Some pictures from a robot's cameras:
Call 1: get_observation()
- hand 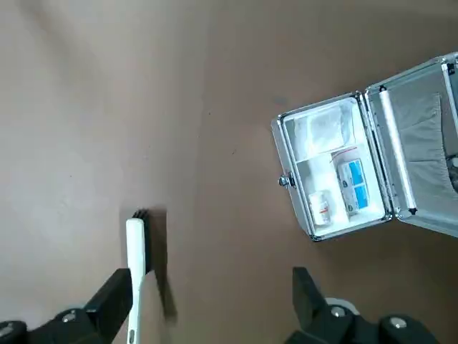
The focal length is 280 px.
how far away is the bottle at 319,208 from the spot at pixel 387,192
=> Roughly 4.9 in in a straight line.
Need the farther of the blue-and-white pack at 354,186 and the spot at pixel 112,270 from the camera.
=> The spot at pixel 112,270 is further.
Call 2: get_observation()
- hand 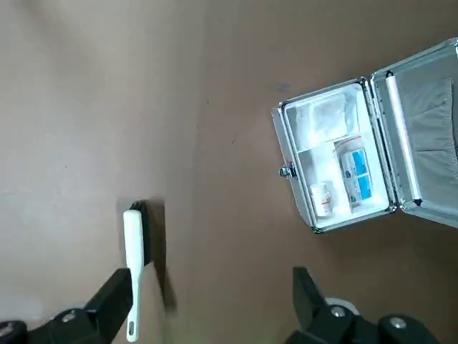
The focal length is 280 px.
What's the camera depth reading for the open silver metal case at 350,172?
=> Maybe 20.1 in.
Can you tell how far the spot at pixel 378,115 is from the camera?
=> Roughly 18.7 in.
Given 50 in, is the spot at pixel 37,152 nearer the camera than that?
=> Yes.
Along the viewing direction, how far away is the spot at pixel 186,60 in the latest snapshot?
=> It's 23.0 in away.
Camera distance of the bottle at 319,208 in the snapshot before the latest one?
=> The bottle at 319,208 in the snapshot before the latest one sits about 20.4 in away.
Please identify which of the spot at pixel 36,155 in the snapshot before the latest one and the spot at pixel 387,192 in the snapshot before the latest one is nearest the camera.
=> The nearer one is the spot at pixel 387,192 in the snapshot before the latest one.
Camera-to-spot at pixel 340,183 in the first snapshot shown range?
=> I'd estimate 20.9 in.
